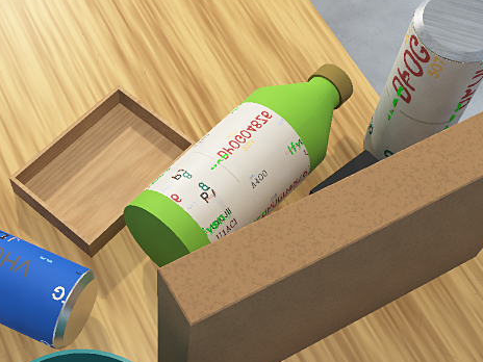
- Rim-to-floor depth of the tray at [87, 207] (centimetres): 1.6 centimeters
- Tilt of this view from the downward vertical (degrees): 32°
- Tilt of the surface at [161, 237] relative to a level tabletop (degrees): 90°
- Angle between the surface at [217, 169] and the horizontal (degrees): 1°
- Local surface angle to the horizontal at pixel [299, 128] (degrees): 29°
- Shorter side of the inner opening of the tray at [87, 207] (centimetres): 7.1 centimeters
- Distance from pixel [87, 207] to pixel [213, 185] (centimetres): 10.7 centimeters
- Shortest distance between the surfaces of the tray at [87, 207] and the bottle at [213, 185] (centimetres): 0.9 centimeters
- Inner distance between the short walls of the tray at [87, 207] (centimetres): 10.2 centimeters
